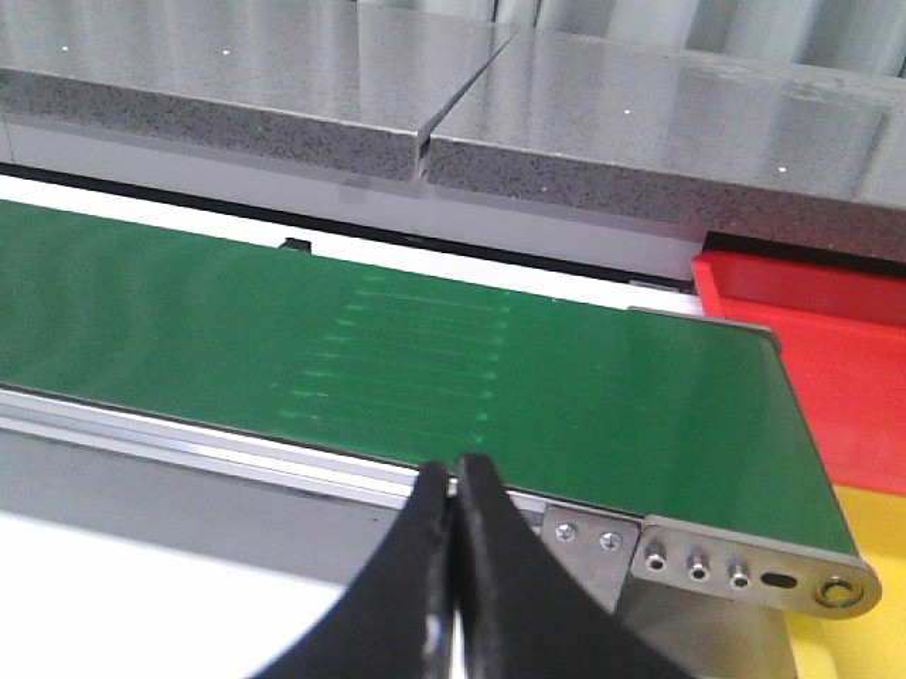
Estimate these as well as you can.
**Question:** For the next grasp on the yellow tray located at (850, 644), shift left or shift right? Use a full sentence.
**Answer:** In the photo, the yellow tray located at (850, 644) is found to the right of the gripper.

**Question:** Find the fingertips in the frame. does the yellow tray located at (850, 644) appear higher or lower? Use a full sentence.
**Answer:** The yellow tray located at (850, 644) is lower in the frame.

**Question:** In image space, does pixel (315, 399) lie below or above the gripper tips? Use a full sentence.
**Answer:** Pixel (315, 399) appears above the gripper tips in the photo.

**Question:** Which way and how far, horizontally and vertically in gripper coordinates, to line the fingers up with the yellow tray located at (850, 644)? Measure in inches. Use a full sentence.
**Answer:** The in-plane displacement from the gripper axis to the yellow tray located at (850, 644) amounts to 6.4 in right and 6.1 in down.

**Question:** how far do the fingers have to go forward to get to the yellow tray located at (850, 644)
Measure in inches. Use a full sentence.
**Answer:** The fingertips would draw level with the yellow tray located at (850, 644) after a forward move of 5.1 in.

